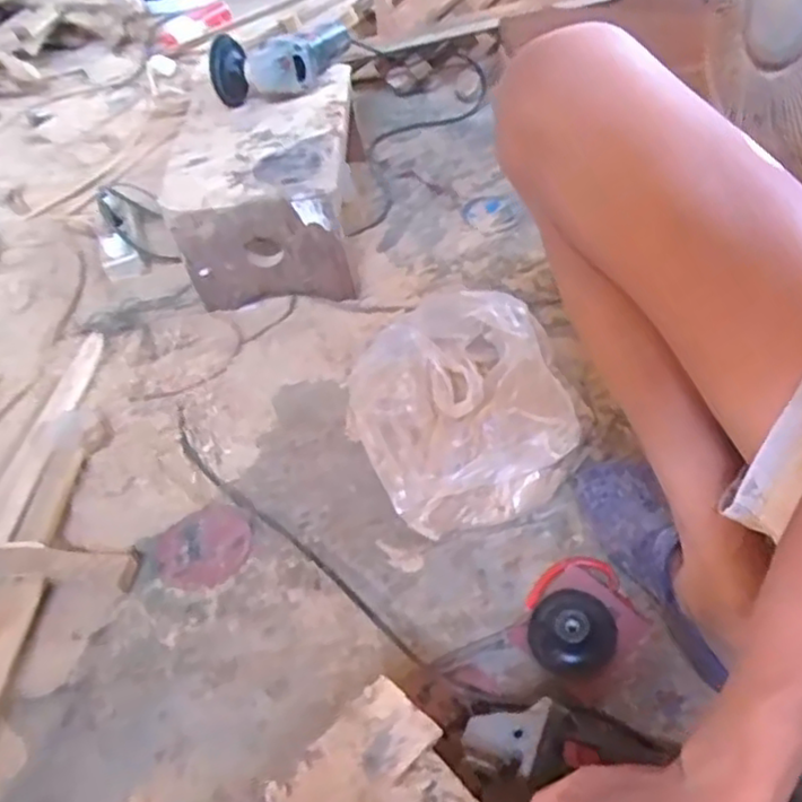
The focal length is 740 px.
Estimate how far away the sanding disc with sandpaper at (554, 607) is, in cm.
73.0
